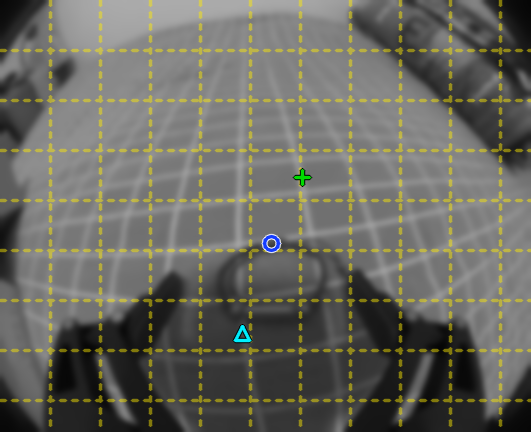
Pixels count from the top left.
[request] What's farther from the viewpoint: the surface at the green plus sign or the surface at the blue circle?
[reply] the surface at the green plus sign
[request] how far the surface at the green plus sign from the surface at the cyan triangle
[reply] roughly 4.9 inches
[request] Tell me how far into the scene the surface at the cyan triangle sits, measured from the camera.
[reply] roughly 4.1 inches
